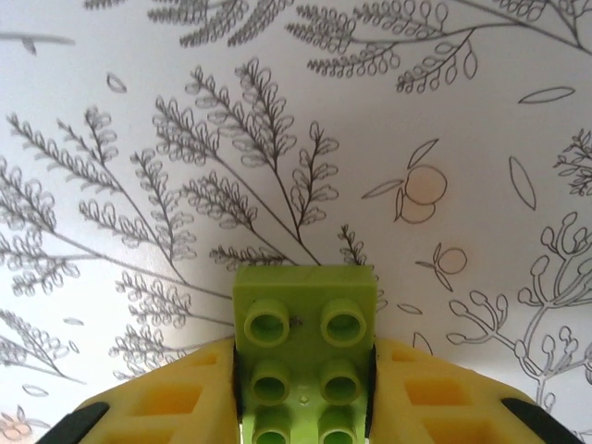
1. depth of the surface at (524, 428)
5.4 centimetres
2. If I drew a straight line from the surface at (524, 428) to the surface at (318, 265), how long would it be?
4.9 centimetres
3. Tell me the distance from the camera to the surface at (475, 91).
7.4 centimetres
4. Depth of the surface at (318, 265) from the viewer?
8.7 centimetres
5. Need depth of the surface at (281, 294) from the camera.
7.8 centimetres
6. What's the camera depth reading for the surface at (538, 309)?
9.0 centimetres
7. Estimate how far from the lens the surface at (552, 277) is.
8.7 centimetres
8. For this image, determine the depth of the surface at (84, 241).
8.5 centimetres
